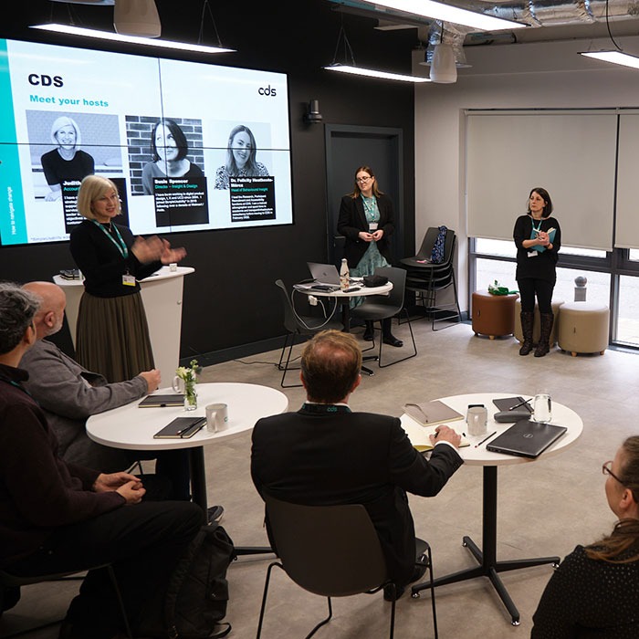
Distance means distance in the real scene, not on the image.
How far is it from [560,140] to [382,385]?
3.26m

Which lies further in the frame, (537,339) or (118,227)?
(537,339)

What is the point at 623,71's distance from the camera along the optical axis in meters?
6.97

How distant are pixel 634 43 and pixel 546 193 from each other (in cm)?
160

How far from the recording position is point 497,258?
845 centimetres

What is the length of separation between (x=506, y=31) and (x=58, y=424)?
646cm

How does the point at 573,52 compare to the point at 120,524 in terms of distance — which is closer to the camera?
the point at 120,524

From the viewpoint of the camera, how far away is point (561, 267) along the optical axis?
25.8 feet

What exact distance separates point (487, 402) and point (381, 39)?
5.88 m

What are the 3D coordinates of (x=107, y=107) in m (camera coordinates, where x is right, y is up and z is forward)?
(-1.67, 1.67, 6.00)

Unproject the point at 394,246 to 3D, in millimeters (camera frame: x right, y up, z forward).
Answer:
(859, 838, 8680)

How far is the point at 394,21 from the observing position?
7.58 meters

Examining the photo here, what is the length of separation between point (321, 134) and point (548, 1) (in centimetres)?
258

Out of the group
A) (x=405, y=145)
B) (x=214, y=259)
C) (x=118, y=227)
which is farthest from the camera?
(x=405, y=145)

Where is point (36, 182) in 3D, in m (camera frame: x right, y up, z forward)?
(-2.08, 1.01, 5.61)

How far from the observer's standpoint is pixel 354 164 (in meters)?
8.24

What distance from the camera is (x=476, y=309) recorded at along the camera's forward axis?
25.6 ft

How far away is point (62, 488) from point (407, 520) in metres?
1.14

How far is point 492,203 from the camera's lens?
8266 millimetres

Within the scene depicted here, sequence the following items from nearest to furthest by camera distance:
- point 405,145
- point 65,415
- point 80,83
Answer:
point 65,415, point 80,83, point 405,145

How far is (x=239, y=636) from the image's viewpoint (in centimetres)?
298

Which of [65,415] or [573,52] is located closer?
[65,415]

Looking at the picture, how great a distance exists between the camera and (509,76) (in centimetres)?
785
